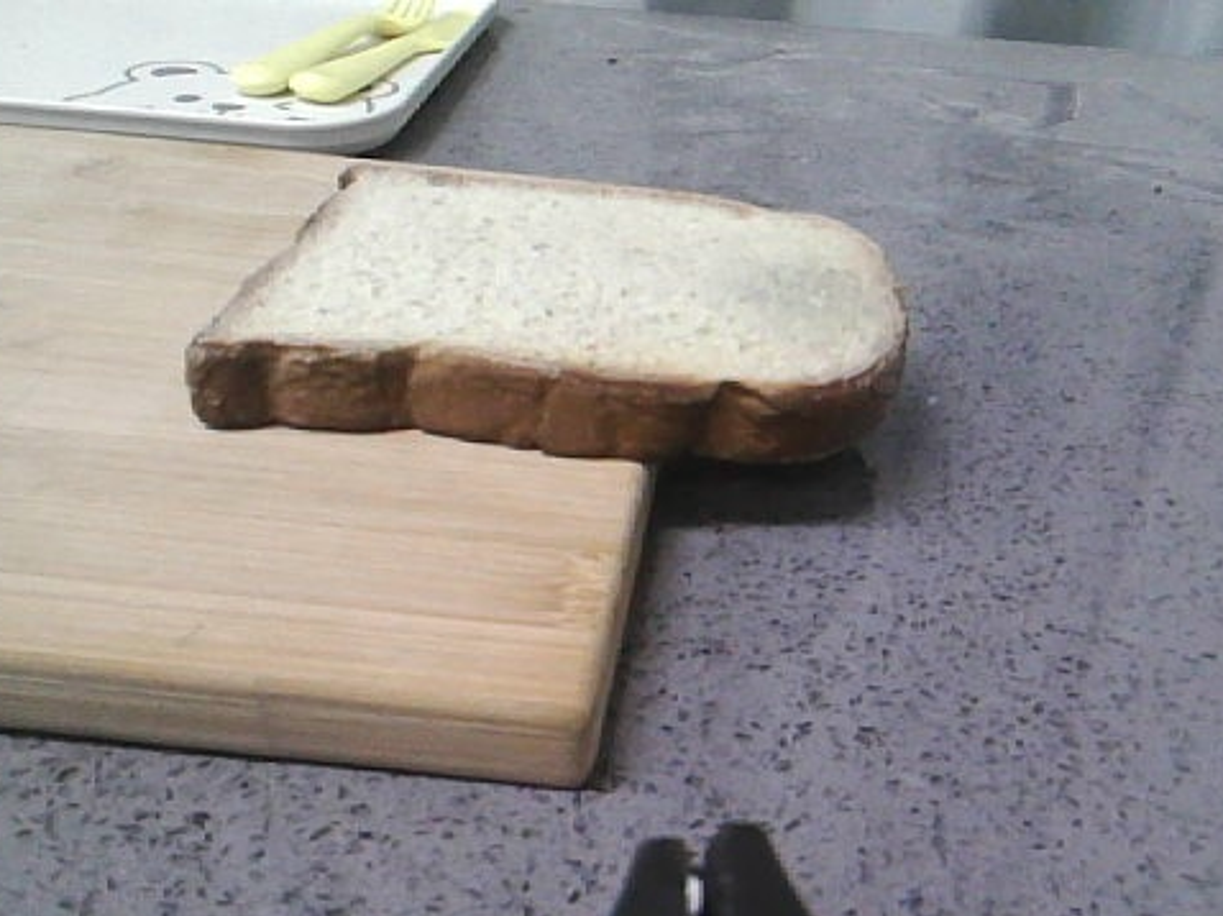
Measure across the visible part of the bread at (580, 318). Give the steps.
True size ≈ 13.6 cm
Edge pixels: (241, 290), (904, 345)
Size in pixels = √((904 − 241)² + (345 − 290)²) = 665 px
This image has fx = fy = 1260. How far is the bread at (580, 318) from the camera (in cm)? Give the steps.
Distance = focal length × true size ÷ size in pixels = 1260 × 13.6 ÷ 665 = 25.8 cm
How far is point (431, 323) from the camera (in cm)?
25.3
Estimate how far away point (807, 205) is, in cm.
43.1
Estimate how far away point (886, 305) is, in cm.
27.8
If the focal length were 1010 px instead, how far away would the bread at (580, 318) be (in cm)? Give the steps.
Distance = focal length × true size ÷ size in pixels = 1010 × 13.6 ÷ 665 = 20.7 cm
